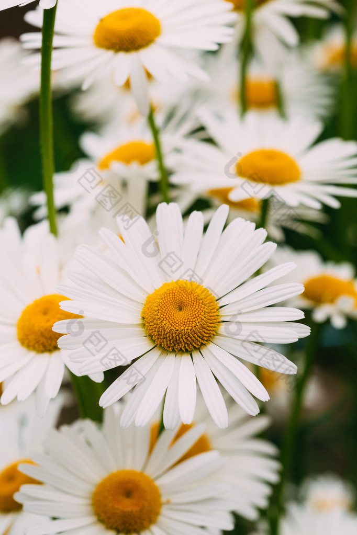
[request] depth of the yellow disc floret at (x=181, y=316)
Give it in inches. Tell me briefly.
[reply] I'd say 8.5 inches.
[request] How far is pixel (x=153, y=47) from me, looking through this camera in inches? Tell me briefly.
[reply] 9.9 inches, roughly.
[request] Which of the two, pixel (x=280, y=213) or pixel (x=92, y=33), is further from the camera? Tell me briefly.
[reply] Pixel (x=280, y=213) is deeper.
[request] What's the camera's distance to pixel (x=153, y=8) in inches? Tell me briefly.
[reply] Depth: 10.3 inches.
[request] How far is pixel (x=153, y=8) away from the yellow disc floret at (x=181, y=316) in inches? Tell me briefly.
[reply] ~4.1 inches
[request] Can you estimate how far pixel (x=92, y=33) is from pixel (x=280, y=213) in inches? Tell me briefly.
[reply] I'd say 3.8 inches.
